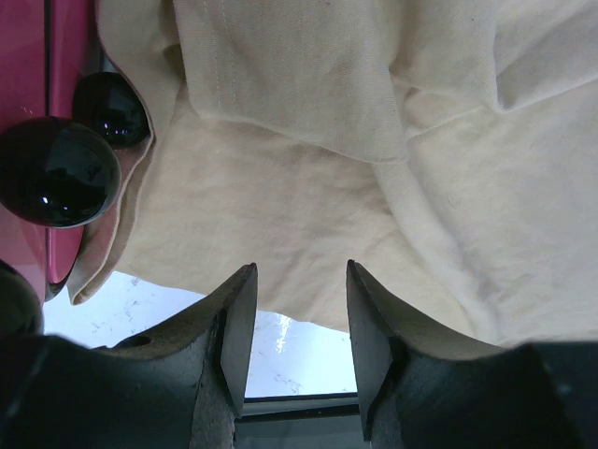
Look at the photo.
**how much left or right till im lined up with the pink drawer box at pixel [67, 56]
Roughly is fine. Write numbers in words.**
left eight centimetres

**Tell me the along-axis distance from the gripper's tips to the pink drawer box at pixel [67, 56]. Roughly is fine. Write numbers in words.**
five centimetres

